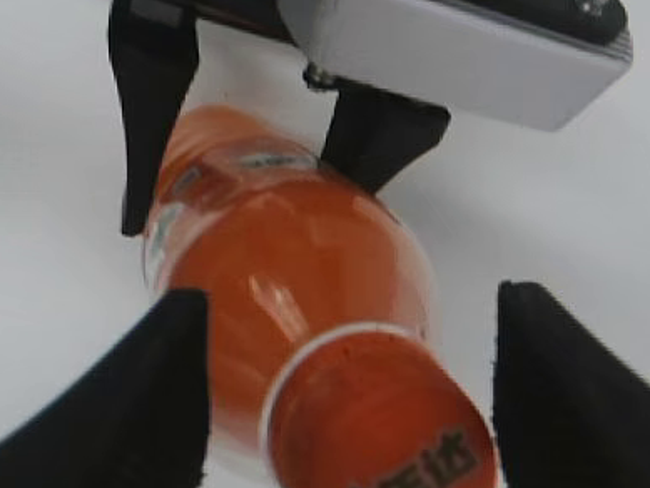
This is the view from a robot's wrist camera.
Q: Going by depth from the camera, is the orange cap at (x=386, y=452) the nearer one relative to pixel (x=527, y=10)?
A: yes
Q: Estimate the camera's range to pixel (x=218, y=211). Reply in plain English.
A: The depth is 16.5 centimetres.
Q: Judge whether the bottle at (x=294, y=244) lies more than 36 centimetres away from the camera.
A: no
